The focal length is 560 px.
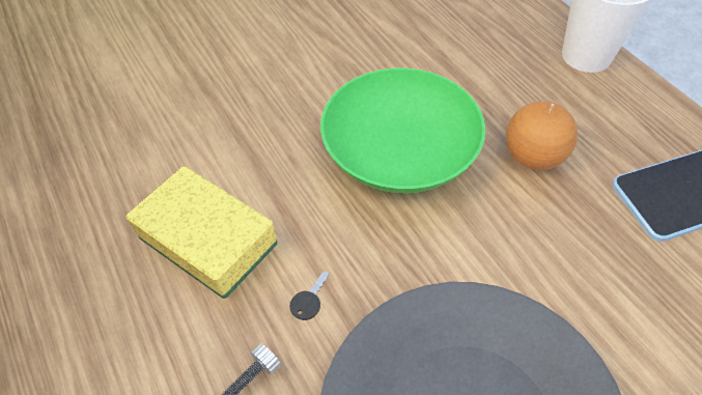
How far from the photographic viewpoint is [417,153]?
22.15 inches

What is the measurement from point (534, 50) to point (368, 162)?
0.26m

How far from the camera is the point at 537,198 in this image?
0.53 m

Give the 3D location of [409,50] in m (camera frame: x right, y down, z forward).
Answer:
(0.068, -0.171, 0.663)

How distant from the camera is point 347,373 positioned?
1.365 feet

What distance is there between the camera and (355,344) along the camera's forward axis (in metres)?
0.43

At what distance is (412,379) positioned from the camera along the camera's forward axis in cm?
42.7

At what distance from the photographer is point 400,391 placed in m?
0.42

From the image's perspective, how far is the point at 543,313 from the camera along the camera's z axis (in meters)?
0.44

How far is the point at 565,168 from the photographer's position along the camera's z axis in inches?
21.74

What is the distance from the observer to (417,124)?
23.07 inches

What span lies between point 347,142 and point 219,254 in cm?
17.9

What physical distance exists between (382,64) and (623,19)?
0.835ft

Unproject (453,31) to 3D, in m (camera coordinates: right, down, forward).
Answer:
(0.124, -0.199, 0.681)

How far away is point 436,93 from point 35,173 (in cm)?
40.5

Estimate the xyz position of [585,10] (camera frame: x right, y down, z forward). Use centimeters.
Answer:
(24.0, -19.1, 57.7)
